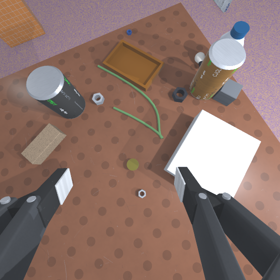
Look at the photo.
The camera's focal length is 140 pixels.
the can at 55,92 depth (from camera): 26.8 cm
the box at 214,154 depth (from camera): 29.1 cm
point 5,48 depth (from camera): 122.5 cm
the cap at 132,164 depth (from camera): 33.1 cm
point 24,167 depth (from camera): 35.1 cm
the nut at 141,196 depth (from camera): 32.2 cm
